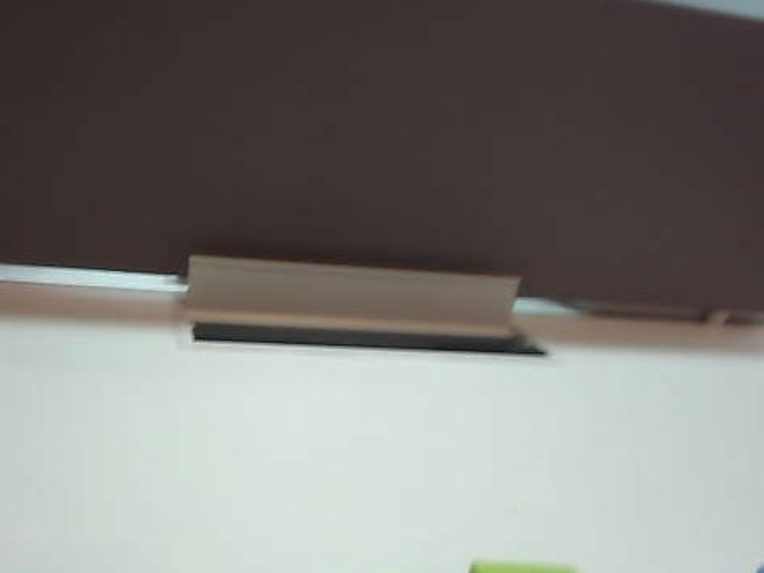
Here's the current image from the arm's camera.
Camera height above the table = 10.2 inches.
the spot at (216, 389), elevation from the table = 0.0 inches.
